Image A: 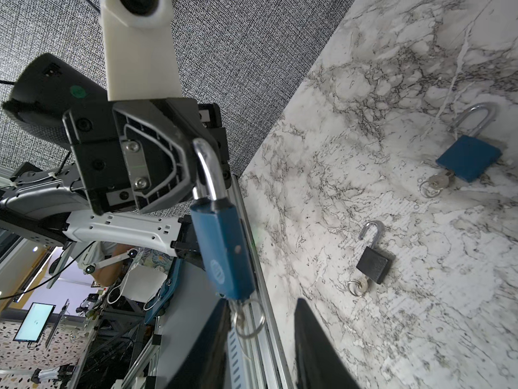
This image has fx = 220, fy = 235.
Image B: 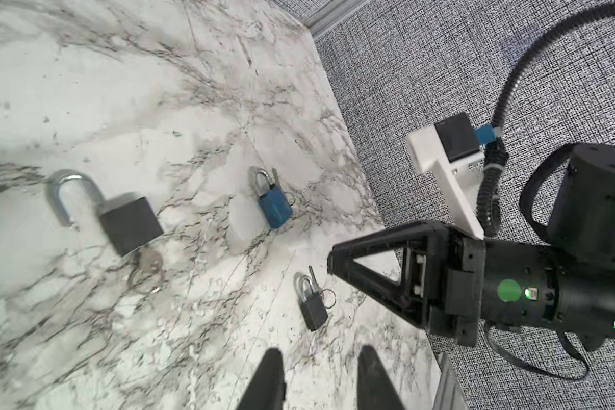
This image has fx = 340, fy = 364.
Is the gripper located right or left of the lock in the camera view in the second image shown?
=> right
